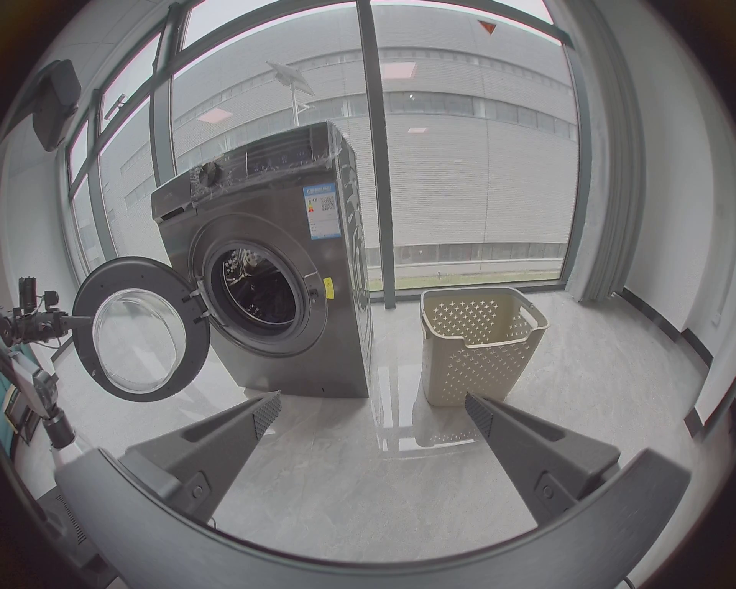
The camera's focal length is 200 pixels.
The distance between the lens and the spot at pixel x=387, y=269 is forty-three inches.
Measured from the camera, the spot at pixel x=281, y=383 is twenty-seven inches away.
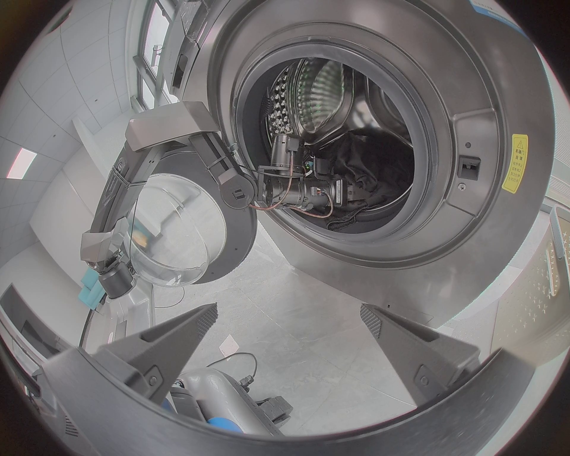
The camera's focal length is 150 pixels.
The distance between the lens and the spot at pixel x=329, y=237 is thirteen inches.
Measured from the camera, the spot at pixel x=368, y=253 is eleven inches away.
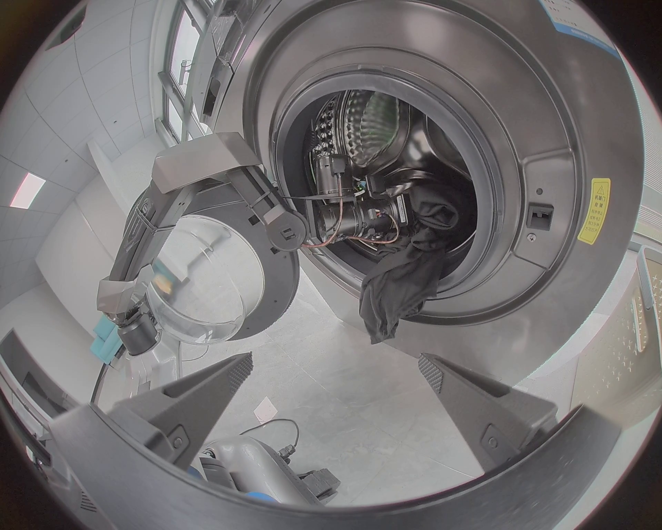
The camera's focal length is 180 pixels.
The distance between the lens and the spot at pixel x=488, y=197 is four inches.
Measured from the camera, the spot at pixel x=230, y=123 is nine inches away.
